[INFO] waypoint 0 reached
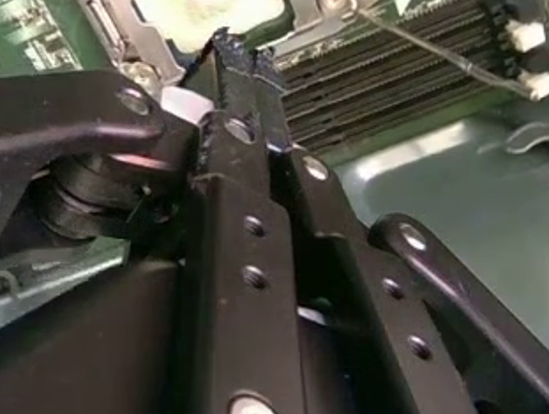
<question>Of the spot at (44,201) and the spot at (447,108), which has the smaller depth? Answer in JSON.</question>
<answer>{"value": "spot at (44,201)"}</answer>
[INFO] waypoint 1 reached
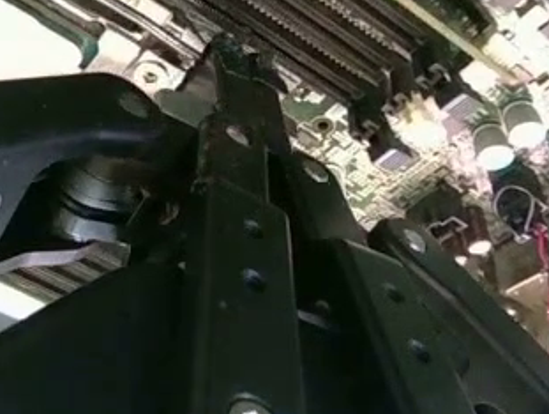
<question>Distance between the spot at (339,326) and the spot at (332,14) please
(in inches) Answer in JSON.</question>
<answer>{"value_in": 3.2}</answer>
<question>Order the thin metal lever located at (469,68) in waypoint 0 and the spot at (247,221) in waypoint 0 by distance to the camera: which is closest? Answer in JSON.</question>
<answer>{"value": "spot at (247,221) in waypoint 0"}</answer>
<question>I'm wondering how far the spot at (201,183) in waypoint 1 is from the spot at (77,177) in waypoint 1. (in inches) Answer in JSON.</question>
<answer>{"value_in": 0.8}</answer>
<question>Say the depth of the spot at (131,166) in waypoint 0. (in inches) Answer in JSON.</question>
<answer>{"value_in": 4.2}</answer>
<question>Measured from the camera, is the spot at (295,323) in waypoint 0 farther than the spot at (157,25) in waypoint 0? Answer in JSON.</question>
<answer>{"value": false}</answer>
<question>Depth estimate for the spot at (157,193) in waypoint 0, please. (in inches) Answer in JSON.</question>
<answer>{"value_in": 4.4}</answer>
